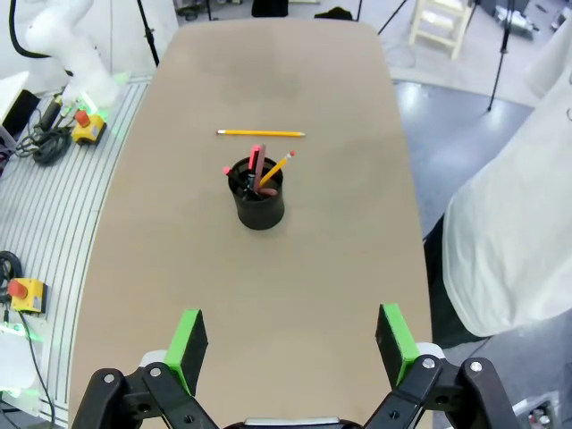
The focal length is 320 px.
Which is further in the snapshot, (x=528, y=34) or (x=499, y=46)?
(x=528, y=34)

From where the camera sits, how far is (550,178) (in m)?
0.341

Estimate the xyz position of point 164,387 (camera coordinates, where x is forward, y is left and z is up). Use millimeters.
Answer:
(88, 38, -51)

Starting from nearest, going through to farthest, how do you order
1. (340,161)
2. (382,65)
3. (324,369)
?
(324,369)
(340,161)
(382,65)

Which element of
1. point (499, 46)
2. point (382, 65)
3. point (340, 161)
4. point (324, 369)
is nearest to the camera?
point (324, 369)

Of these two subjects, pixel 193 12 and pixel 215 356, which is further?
pixel 193 12

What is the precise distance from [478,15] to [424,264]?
3918 millimetres

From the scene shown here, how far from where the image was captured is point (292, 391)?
43.7 cm

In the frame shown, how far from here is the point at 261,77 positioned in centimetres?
71.6

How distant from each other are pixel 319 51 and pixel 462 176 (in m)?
1.372

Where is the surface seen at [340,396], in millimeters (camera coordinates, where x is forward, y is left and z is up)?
(431, -80, -253)

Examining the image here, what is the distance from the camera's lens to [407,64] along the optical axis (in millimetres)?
2173

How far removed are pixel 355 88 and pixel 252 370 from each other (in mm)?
629

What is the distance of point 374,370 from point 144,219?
0.472 metres

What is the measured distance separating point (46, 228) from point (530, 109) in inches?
123.89

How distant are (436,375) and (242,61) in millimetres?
822

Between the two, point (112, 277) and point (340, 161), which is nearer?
point (112, 277)

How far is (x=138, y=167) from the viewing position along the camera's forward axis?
0.610 m

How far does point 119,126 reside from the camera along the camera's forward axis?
2.740ft

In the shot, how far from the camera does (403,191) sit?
1.900 feet

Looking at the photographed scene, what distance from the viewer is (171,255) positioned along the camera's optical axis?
53.0 cm

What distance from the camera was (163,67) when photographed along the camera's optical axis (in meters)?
0.748

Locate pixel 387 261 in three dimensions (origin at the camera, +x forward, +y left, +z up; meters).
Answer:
(0.522, -0.168, -0.060)
